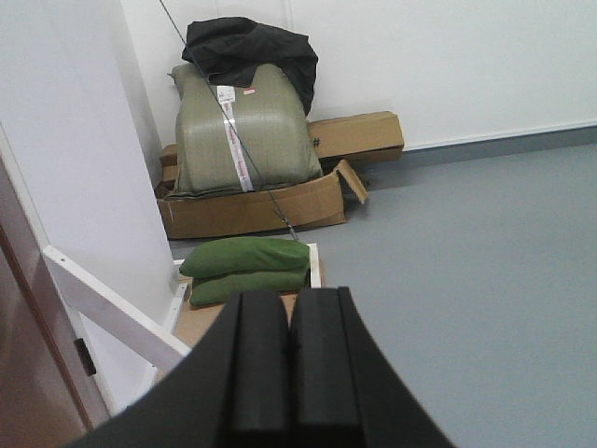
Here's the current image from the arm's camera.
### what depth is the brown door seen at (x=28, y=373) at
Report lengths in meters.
about 0.692 meters

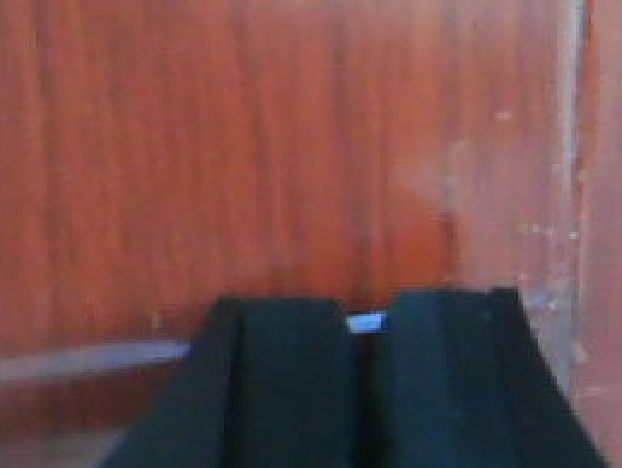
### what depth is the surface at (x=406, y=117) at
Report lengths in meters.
about 0.111 meters

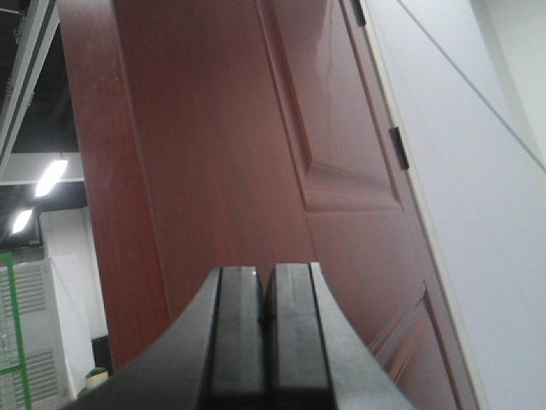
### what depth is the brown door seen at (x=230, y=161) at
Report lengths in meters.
about 0.288 meters

